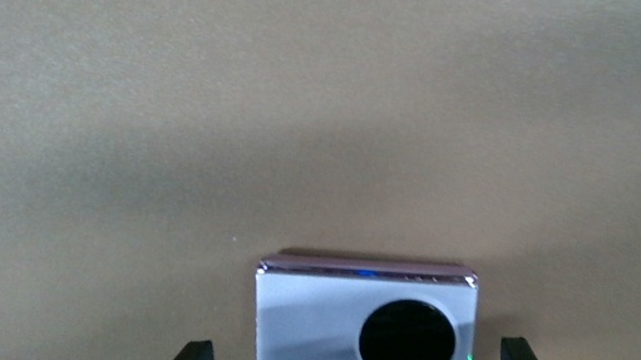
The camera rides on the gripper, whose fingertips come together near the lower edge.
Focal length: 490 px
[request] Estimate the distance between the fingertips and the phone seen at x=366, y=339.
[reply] Distance is 0.007 m.
